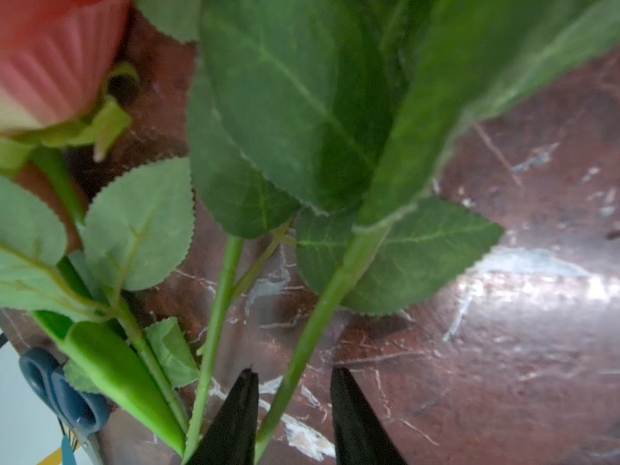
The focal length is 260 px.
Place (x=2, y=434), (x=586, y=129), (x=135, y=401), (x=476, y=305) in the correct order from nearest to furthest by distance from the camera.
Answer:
(x=586, y=129)
(x=476, y=305)
(x=135, y=401)
(x=2, y=434)

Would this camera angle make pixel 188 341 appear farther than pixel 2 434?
No

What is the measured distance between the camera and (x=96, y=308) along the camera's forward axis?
9.2cm

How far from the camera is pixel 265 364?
113mm

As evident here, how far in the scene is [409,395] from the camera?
9.9 centimetres

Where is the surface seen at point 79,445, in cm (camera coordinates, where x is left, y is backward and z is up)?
(25.3, -27.0, -21.8)

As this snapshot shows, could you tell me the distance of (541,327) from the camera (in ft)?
0.254

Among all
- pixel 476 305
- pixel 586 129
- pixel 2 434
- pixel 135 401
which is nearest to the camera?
pixel 586 129

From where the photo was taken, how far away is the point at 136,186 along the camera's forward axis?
0.263ft

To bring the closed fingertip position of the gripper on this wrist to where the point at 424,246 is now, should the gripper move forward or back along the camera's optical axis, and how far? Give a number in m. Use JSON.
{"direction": "back", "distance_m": 0.029}

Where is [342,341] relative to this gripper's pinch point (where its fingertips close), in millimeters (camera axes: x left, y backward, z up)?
(-18, -2, 12)

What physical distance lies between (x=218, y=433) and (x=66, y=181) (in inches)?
3.31

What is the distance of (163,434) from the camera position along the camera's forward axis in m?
0.127

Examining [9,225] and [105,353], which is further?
[105,353]

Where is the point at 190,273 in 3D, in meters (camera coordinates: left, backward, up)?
(0.049, -0.104, -0.016)

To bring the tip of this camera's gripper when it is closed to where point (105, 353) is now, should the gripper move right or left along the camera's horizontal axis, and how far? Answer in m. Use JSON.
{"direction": "left", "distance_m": 0.073}

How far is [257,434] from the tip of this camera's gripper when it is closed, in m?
0.023

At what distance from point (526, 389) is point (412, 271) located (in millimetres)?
59

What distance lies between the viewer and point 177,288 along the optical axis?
109 millimetres

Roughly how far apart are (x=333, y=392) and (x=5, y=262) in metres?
0.116

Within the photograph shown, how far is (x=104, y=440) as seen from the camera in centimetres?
19.7

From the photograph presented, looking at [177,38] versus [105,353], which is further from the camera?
[105,353]

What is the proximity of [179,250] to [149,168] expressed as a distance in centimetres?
3.2

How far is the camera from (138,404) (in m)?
0.109

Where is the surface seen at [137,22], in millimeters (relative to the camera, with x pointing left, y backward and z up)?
(50, -71, 57)

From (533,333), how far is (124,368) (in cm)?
14.4

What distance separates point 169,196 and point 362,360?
0.088 metres
